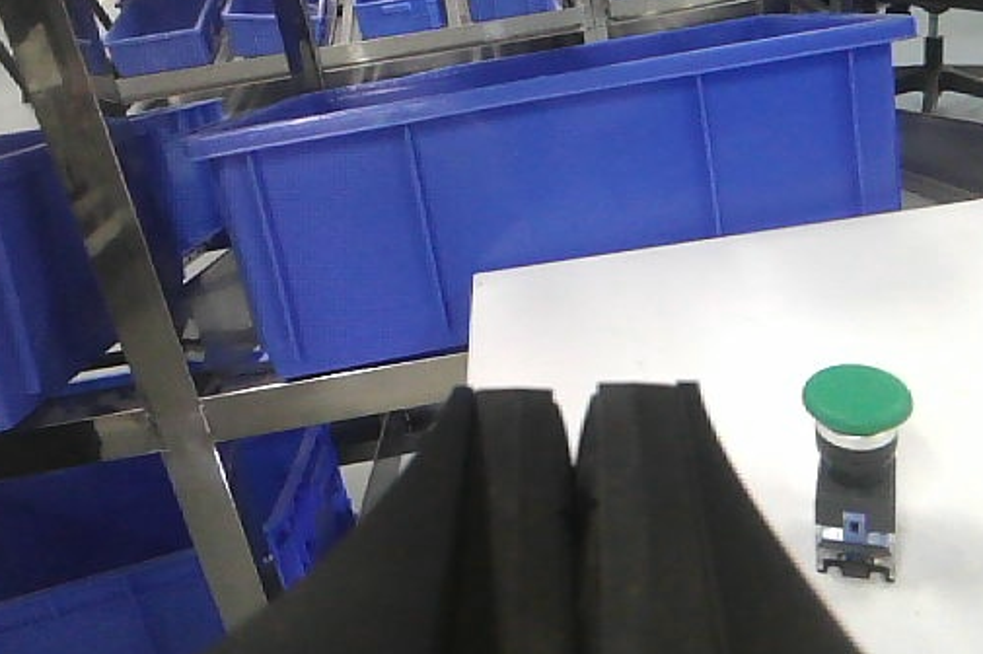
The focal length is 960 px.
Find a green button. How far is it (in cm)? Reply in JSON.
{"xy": [853, 399], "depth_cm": 33.8}
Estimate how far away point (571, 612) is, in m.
0.080
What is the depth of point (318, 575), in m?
0.079
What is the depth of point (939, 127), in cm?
91.1
